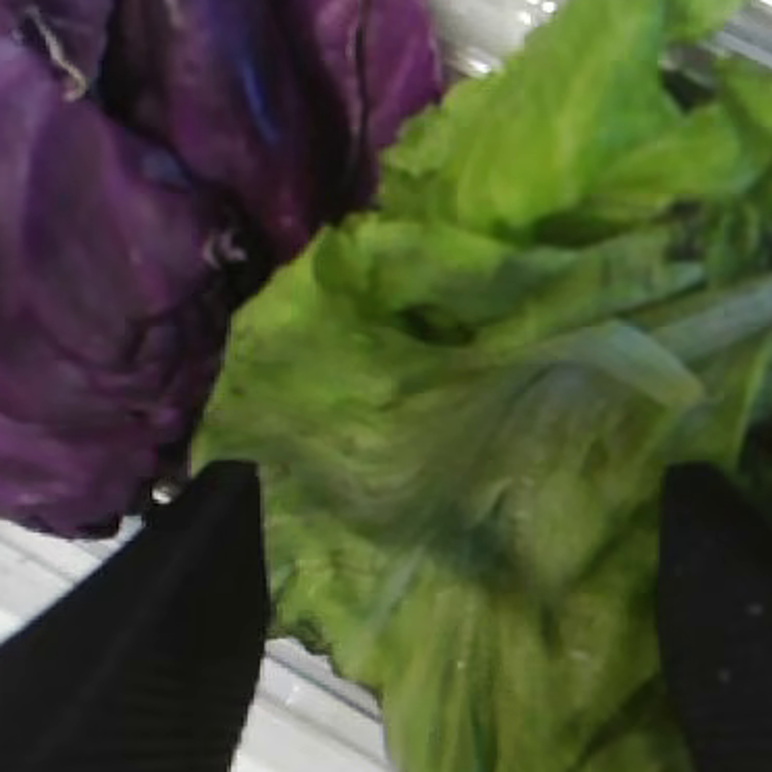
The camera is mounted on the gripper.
Q: Which way should you move, and how far in each direction, so you point directly at the cabbage seen at x=1, y=209? [mm] Tell me briefly.
A: 55 mm left and 35 mm up, roughly.
Q: What's the approach-axis offset to the cabbage seen at x=1, y=209 from the fingertips? [mm] Tell me briefly.
A: About 18 mm.
Q: If I wanted my jaws lined up with the lettuce seen at x=602, y=338, how far would I slide sideways? [mm] Answer in a sentence.
A: That's 15 mm right.
Q: Would you say the end effector should go up or down, in its camera view, to point directly at the lettuce seen at x=602, y=338? Tell me briefly.
A: In the picture, up.
